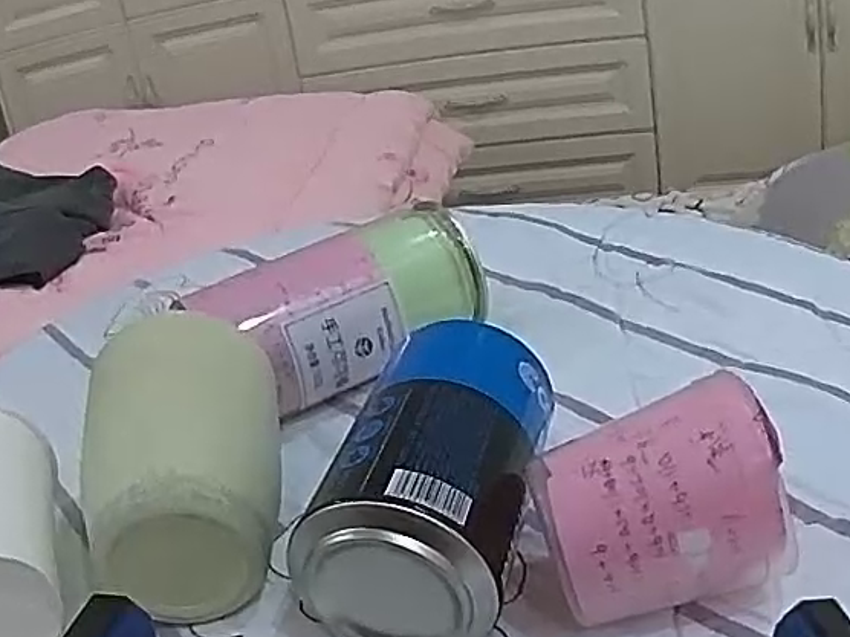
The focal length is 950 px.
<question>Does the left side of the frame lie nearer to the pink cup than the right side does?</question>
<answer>No.</answer>
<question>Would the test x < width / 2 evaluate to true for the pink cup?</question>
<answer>No.</answer>
